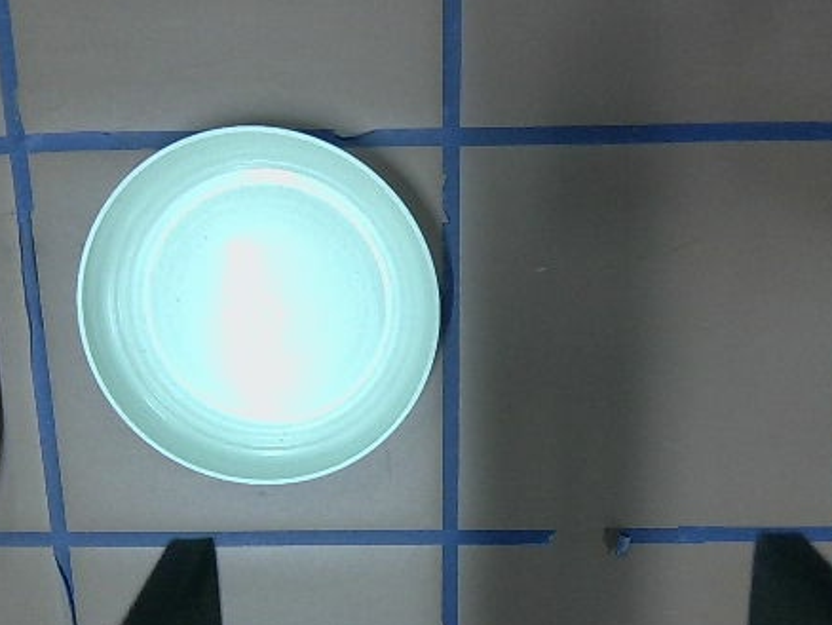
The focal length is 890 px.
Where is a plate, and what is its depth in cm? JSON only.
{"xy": [259, 289], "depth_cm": 49.3}
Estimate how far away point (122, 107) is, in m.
0.476
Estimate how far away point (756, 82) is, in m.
0.470
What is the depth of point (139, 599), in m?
0.122
